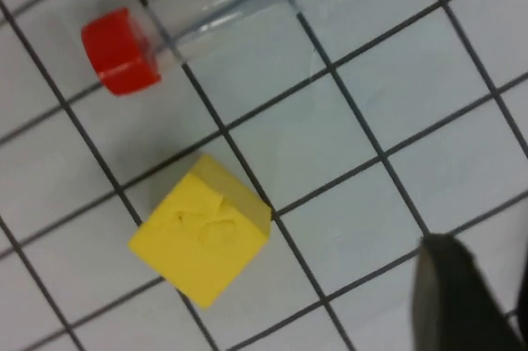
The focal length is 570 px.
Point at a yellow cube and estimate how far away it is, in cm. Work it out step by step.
Location: (208, 228)
Endpoints: (166, 278), (244, 186)
Apparent size = sqrt((244 - 166)^2 + (278 - 186)^2) = 121 px
Physical size: about 4.5 cm
Distance from the camera = focal length * physical size / apparent size = 570 * 4.5 / 121 = 21.2 cm
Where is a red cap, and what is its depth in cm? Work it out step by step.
Location: (117, 48)
Endpoints: (102, 17), (138, 90)
Apparent size = sqrt((138 - 102)^2 + (90 - 17)^2) = 81 px
Physical size: about 2.8 cm
Distance from the camera = focal length * physical size / apparent size = 570 * 2.8 / 81 = 19.7 cm
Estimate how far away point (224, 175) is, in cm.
21.8
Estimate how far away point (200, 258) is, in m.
0.195
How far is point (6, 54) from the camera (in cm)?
23.0
